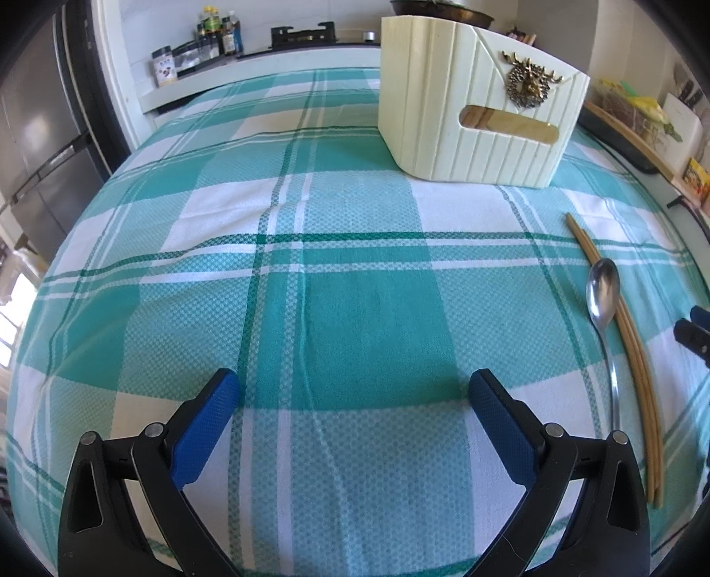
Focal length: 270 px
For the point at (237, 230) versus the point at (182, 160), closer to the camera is the point at (237, 230).
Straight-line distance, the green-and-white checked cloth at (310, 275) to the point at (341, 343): 4.1cm.
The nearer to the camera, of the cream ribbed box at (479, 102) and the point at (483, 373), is the point at (483, 373).
